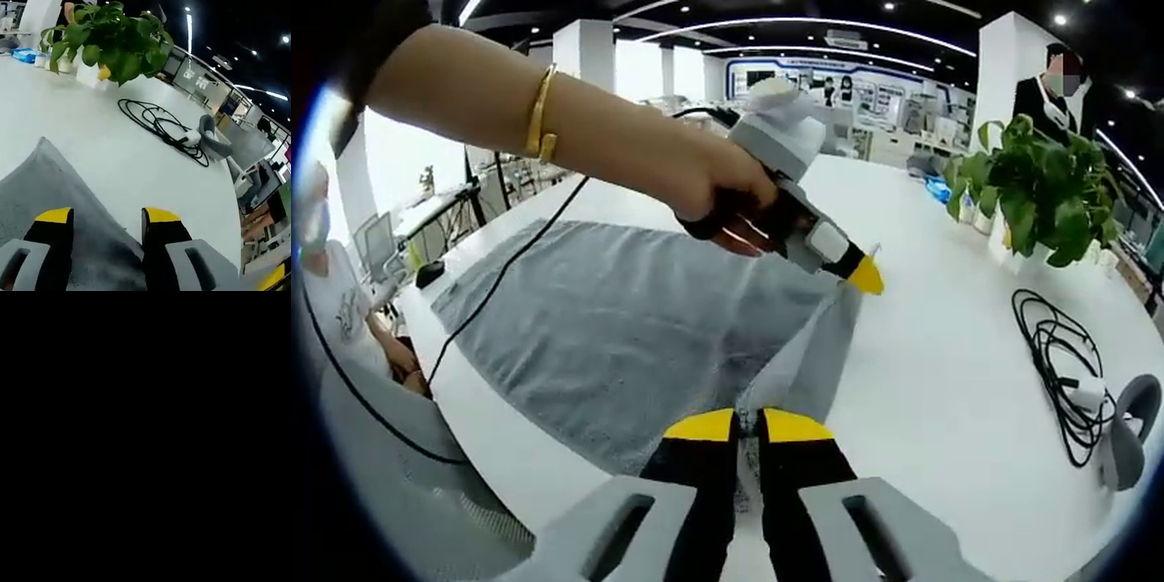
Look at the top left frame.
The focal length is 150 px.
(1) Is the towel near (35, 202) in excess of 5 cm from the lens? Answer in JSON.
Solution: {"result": true}
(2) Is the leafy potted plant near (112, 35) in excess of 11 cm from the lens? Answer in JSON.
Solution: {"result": true}
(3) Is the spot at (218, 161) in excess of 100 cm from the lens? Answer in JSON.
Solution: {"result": false}
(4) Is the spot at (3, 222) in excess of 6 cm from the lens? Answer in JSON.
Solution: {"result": true}
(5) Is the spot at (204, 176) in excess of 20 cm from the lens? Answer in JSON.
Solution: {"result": true}
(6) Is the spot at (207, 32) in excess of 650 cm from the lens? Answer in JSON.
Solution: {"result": false}
